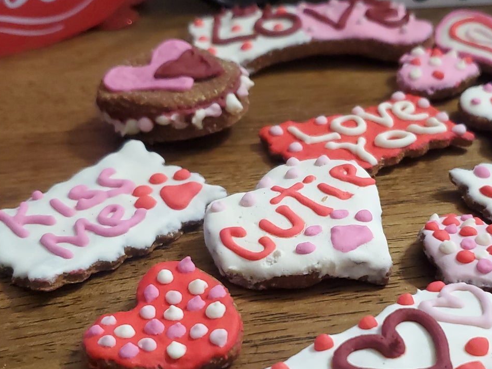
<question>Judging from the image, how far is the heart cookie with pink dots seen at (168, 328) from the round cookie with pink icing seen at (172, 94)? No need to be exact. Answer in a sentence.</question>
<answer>The distance from the heart cookie with pink dots seen at (168, 328) to the round cookie with pink icing seen at (172, 94) is 12 cm.</answer>
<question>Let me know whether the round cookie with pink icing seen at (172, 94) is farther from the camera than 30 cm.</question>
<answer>yes</answer>
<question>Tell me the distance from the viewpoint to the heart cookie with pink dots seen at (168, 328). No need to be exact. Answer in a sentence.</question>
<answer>The camera is separated from the heart cookie with pink dots seen at (168, 328) by 33 cm.</answer>
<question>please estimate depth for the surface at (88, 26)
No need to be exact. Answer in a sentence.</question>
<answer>The surface at (88, 26) lies at roughly 51 cm from the camera.</answer>
